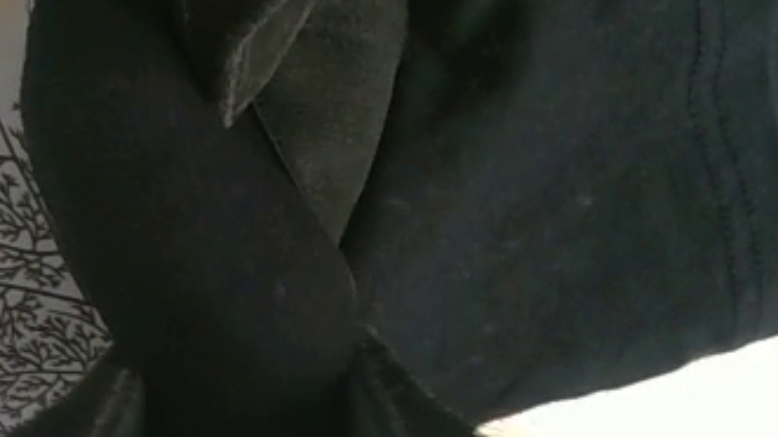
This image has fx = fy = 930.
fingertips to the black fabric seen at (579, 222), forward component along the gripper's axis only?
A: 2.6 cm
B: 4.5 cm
A: 2.6 cm
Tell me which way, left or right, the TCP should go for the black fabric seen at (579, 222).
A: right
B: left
A: right
